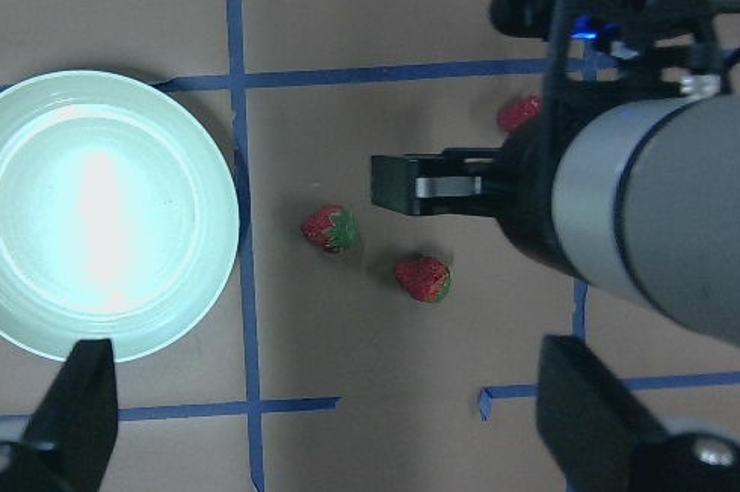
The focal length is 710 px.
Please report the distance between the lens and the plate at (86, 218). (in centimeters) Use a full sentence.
Seen from the camera, the plate at (86, 218) lies at a depth of 48.1 cm.
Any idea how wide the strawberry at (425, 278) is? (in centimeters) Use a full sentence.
From the image, the width of the strawberry at (425, 278) is estimated at 3.5 cm.
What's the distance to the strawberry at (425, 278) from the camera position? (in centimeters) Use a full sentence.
Along the camera's viewing axis, the strawberry at (425, 278) is 47.6 cm out.
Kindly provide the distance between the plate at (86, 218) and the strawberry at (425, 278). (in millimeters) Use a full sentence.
The direct distance between the plate at (86, 218) and the strawberry at (425, 278) works out to 233 mm.
